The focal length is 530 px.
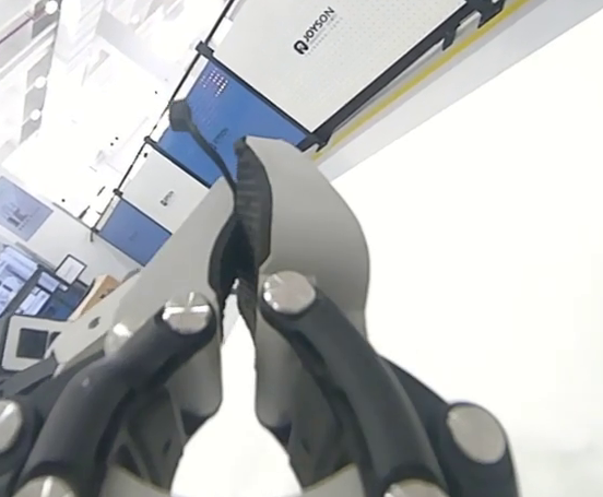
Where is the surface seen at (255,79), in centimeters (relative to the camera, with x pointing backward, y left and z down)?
(-294.8, 27.4, -106.1)

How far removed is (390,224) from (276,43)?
2523 millimetres

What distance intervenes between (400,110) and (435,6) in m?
0.527

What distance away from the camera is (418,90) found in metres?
2.333

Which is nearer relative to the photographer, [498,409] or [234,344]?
[498,409]

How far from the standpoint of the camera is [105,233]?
4.865 m

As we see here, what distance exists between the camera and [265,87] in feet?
9.753

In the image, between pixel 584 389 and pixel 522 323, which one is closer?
pixel 584 389

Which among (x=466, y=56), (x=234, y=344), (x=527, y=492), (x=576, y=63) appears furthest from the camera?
(x=466, y=56)

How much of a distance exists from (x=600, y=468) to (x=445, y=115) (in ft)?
1.237

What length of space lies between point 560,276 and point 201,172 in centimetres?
363.4

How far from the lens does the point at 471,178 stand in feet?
1.357

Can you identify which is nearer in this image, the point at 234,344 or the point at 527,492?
the point at 527,492

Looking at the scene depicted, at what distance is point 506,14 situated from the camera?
2066 mm

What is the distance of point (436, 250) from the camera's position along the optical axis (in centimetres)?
39.4

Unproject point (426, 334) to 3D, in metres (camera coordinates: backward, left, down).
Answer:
(-0.350, -0.083, 0.055)

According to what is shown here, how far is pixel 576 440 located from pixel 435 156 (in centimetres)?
30.3

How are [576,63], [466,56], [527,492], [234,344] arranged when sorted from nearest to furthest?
[527,492] < [576,63] < [234,344] < [466,56]

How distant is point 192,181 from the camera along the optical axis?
3.867 meters

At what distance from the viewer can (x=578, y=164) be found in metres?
0.324

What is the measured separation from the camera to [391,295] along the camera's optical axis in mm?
408

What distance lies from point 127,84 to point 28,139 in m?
1.651

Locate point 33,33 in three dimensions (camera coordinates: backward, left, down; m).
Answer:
(-6.664, 4.015, -3.250)
